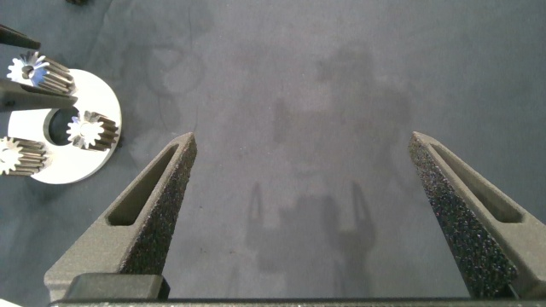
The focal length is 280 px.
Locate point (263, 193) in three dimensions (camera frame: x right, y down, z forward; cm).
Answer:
(-1.5, 4.2, 29.8)

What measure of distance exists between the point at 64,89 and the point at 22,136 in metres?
0.08

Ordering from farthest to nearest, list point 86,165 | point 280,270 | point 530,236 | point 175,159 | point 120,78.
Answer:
1. point 120,78
2. point 86,165
3. point 280,270
4. point 175,159
5. point 530,236

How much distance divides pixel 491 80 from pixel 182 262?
38.2 cm

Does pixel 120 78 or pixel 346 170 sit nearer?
pixel 346 170

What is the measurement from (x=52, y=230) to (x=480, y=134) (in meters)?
0.48

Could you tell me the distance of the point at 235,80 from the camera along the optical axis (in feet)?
1.05

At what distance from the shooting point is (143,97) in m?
0.33

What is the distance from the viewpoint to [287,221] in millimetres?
292

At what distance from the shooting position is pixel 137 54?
0.34 meters

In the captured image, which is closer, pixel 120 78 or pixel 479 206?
pixel 479 206

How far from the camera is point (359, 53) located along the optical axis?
30.9 centimetres

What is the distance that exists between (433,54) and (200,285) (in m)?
0.35

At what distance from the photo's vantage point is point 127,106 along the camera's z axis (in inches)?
12.92

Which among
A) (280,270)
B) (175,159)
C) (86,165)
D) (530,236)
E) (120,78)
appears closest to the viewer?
(530,236)

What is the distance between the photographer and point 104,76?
33.7cm

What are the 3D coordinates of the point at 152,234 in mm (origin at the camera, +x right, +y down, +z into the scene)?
(-37, 24, 82)

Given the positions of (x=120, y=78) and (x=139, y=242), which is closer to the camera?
(x=139, y=242)

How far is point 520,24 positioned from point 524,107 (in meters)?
0.09

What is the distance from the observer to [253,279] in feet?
0.94

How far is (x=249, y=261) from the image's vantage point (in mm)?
290

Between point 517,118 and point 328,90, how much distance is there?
7.69 inches

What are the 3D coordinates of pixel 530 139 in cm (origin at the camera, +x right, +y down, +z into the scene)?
(25.7, -1.5, 27.9)
